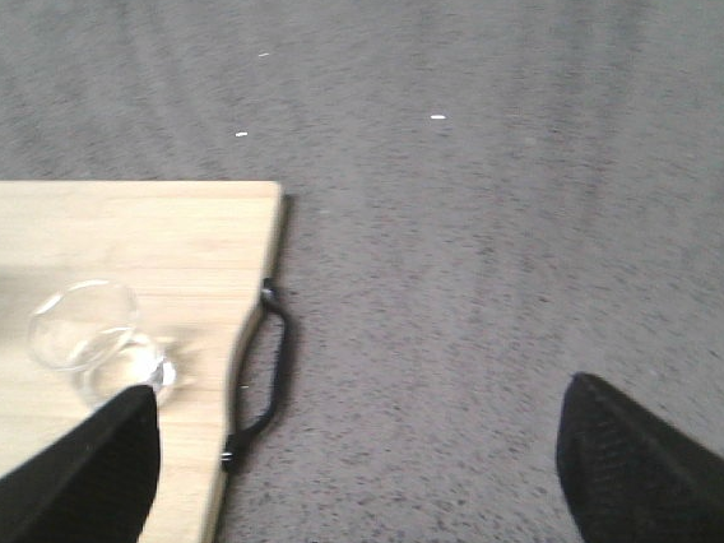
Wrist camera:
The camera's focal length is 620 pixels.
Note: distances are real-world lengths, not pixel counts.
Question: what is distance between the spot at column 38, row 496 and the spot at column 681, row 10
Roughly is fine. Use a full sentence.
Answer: The vector from the spot at column 38, row 496 to the spot at column 681, row 10 has a length of 621mm.

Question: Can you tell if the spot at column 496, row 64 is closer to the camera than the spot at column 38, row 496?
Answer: Nope.

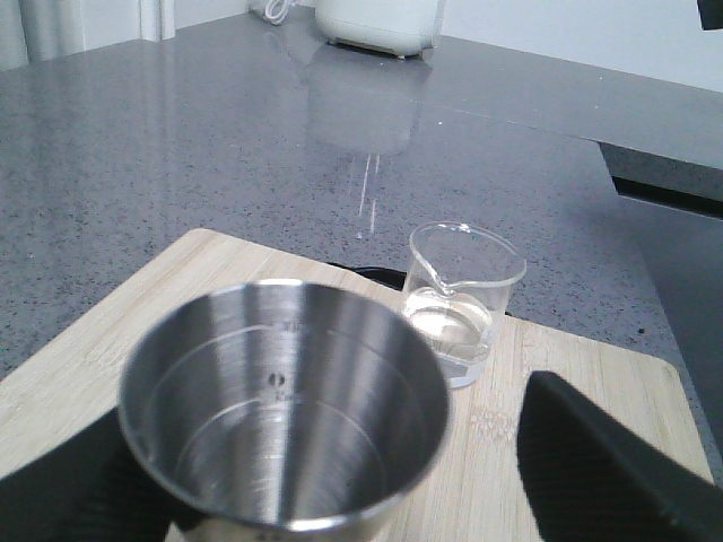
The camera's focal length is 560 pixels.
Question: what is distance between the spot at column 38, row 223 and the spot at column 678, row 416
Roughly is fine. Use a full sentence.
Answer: The vector from the spot at column 38, row 223 to the spot at column 678, row 416 has a length of 367mm.

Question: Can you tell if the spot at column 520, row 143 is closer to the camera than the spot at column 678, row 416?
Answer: Nope.

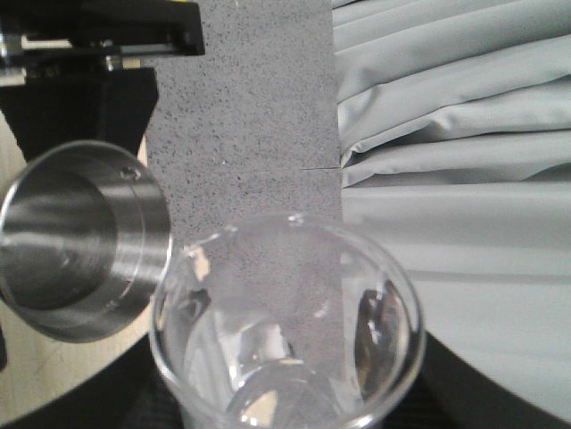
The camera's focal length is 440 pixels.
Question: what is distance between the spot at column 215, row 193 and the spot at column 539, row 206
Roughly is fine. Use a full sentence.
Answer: The vector from the spot at column 215, row 193 to the spot at column 539, row 206 has a length of 329mm.

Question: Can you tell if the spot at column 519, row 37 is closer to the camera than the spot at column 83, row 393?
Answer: Nope.

